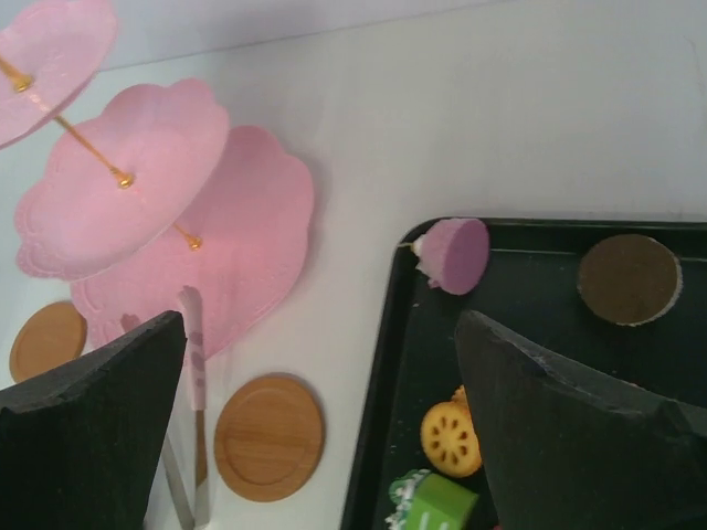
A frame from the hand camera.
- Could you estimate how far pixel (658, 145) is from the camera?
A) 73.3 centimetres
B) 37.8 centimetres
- B
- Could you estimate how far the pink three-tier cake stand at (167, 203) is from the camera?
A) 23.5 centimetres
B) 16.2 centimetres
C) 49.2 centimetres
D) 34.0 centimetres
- D
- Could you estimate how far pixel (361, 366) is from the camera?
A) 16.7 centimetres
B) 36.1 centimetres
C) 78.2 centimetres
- B
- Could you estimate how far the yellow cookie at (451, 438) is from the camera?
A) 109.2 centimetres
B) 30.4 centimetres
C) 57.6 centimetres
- B
